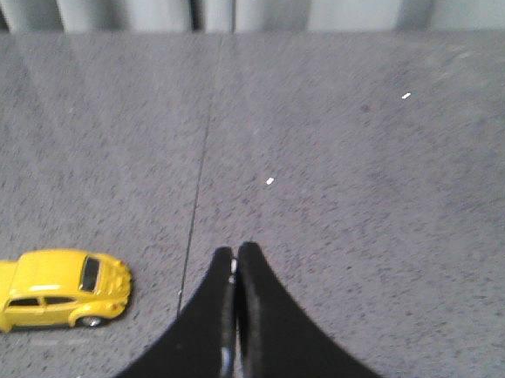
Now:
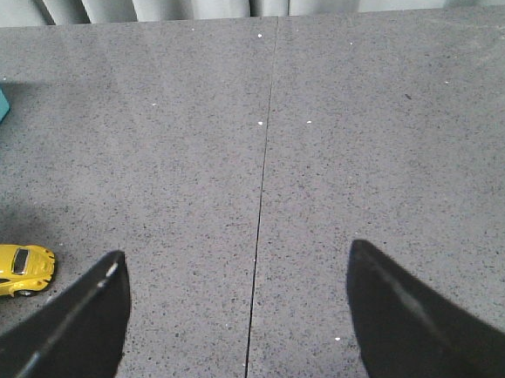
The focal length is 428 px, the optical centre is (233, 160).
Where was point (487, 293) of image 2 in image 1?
[481, 329]
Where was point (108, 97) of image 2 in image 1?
[14, 102]
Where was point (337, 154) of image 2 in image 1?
[287, 166]
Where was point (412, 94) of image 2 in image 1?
[369, 106]
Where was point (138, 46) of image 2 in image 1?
[61, 52]
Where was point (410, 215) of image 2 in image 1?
[377, 234]
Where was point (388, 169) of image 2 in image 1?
[348, 182]
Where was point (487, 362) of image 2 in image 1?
on the gripper
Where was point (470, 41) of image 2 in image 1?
[426, 59]
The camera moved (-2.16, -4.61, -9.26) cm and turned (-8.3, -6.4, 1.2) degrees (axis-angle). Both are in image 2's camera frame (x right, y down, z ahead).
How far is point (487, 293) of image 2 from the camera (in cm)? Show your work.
In image 1: (481, 329)
Lens distortion: small
Corrected for the turn = (481, 329) rotated by (8.3, 6.4, -1.2) degrees = (539, 265)
Shift in x = 539 - 487 = 52 px
Pixels from centre = 539 - 233 = 306 px
Depth = (focal length * move right - pixels from centre * move ahead) / shift = (428 * (-2.16) - 306 * (-9.26)) / 52 = (-924.48 - (-2833.56)) / 52 = 1909.08 / 52 = 36.7 cm
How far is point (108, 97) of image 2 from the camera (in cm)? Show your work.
In image 1: (14, 102)
Lens distortion: small
Corrected for the turn = (14, 102) rotated by (8.3, 6.4, -1.2) degrees = (64, 46)
Shift in y = 46 - 97 = -51 px
Pixels from centre = 46 - 160 = -114 px
Depth = (focal length * move down - pixels from centre * move ahead) / shift = (428 * (-4.61) - (-114) * (-9.26)) / (-51) = (-1973.08 - 1055.64) / (-51) = -3028.72 / (-51) = 59.4 cm
